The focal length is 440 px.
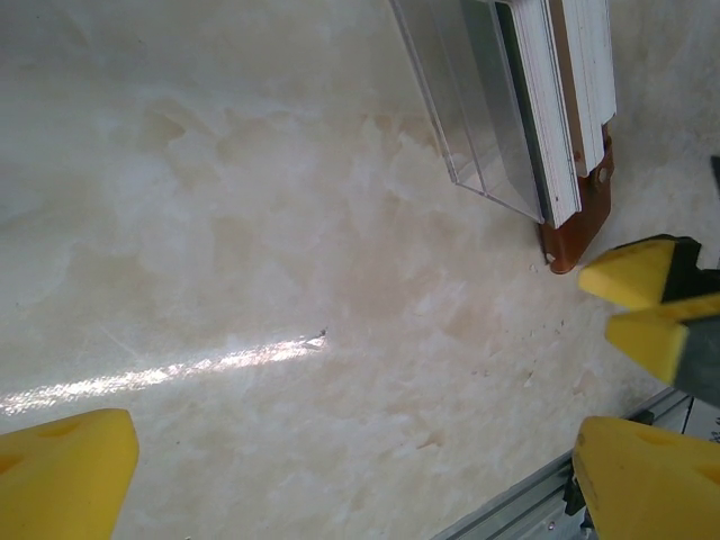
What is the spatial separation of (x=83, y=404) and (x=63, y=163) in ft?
0.270

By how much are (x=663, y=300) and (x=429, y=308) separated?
18.3 cm

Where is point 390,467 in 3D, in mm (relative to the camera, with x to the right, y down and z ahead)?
(23, 118, 270)

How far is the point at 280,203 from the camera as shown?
0.597 feet

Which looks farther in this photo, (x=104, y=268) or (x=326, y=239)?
(x=326, y=239)

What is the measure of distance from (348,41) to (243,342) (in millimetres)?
133

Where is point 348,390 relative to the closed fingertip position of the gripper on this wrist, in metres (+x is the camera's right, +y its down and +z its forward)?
(-0.003, 0.027, 0.138)

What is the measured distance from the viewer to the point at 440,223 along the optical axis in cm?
24.4

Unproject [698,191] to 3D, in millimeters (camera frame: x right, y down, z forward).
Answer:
(387, -92, 490)

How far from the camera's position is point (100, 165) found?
0.460 feet

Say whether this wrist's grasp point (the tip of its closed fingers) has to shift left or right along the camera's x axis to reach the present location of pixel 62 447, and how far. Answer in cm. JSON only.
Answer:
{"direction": "left", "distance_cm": 4.9}

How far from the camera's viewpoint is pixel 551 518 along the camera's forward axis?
0.447m

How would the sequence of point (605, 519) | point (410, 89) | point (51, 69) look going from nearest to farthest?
1. point (605, 519)
2. point (51, 69)
3. point (410, 89)

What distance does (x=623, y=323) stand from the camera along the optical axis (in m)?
0.240

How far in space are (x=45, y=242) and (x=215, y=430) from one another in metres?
0.100

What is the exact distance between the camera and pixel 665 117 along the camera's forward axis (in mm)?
391

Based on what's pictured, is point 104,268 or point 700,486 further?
point 104,268

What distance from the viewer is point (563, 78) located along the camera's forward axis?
0.533ft

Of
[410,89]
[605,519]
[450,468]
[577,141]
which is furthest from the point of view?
[450,468]

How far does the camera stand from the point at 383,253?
0.223 m

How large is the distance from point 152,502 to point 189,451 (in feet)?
0.078

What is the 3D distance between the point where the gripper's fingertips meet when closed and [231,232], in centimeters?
10.5

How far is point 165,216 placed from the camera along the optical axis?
0.156 metres

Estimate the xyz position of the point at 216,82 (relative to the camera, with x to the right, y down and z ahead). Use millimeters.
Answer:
(-48, -67, 155)

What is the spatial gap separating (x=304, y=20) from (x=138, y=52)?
64 mm

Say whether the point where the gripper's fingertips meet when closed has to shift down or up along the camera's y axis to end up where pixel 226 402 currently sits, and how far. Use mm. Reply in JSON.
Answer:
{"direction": "down", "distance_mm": 21}

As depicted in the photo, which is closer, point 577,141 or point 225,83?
point 225,83
